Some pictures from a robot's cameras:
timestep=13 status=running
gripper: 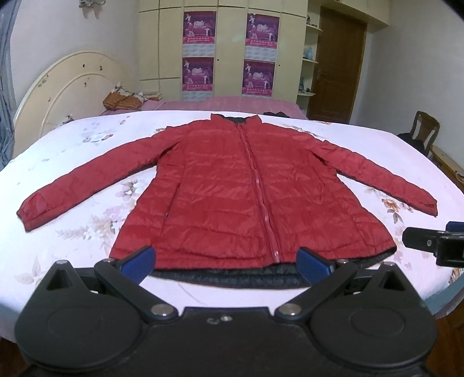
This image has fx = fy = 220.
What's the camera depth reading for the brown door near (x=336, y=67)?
2.52 meters

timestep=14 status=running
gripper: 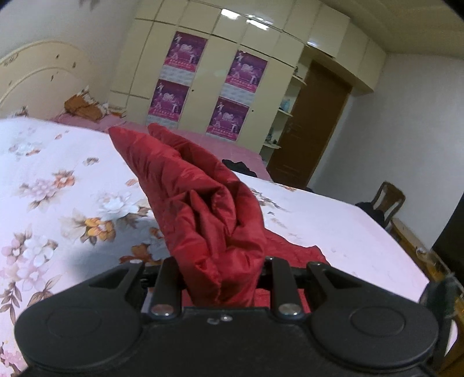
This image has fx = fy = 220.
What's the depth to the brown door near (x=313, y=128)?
3.04 meters

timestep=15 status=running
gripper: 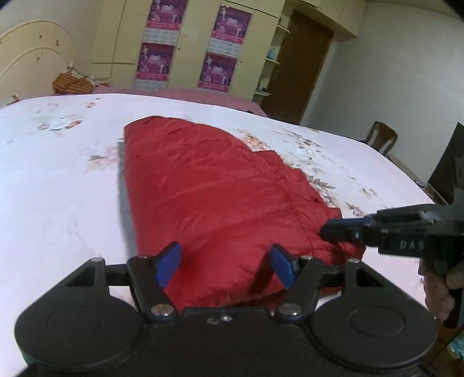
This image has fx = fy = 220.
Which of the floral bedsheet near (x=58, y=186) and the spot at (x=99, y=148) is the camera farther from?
the spot at (x=99, y=148)

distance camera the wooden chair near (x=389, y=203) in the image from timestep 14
1.96 meters

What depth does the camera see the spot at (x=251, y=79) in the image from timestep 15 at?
2.46 meters

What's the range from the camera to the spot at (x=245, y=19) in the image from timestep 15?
1.91 meters

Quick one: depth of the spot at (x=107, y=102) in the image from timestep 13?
1.70 meters

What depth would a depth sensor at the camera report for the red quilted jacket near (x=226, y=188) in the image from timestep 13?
0.43 meters

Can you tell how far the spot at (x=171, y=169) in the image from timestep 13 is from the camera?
0.49 meters

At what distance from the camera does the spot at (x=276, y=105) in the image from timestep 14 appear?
2.50 meters

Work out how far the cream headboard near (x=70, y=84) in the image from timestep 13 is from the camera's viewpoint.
1.13 meters

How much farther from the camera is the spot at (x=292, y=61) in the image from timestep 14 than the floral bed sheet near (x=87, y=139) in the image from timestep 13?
1.55 meters

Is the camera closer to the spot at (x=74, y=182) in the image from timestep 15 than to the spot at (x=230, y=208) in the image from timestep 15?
no

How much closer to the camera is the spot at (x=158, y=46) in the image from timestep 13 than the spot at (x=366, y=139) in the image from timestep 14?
0.35 meters

